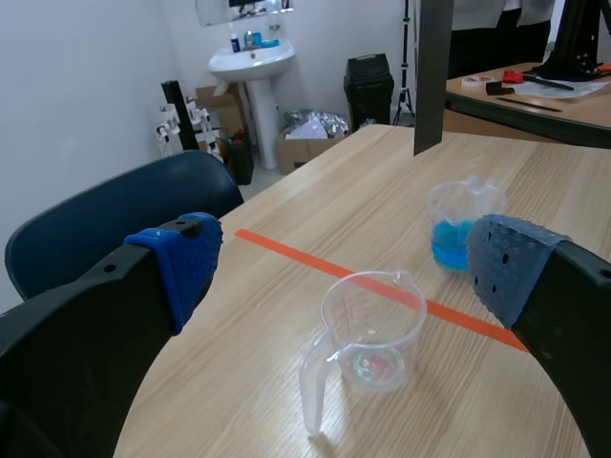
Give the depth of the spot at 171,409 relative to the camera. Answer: 37.5 centimeters
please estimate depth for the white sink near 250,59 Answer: 238.3 centimeters
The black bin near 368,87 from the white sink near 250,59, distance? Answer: 80.0 centimeters
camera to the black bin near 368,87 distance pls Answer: 252.9 centimeters
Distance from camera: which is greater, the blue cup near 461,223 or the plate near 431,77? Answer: the blue cup
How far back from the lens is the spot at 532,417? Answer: 32.1 centimeters
